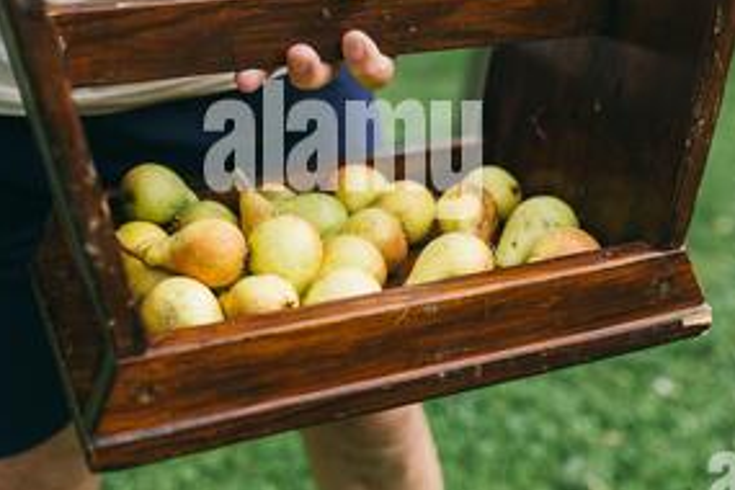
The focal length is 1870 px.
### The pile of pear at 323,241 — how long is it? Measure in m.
About 0.34 m

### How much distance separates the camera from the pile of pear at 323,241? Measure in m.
About 1.41 m

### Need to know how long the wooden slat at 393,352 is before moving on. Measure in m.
About 0.41 m

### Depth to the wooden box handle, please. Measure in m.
About 1.32 m

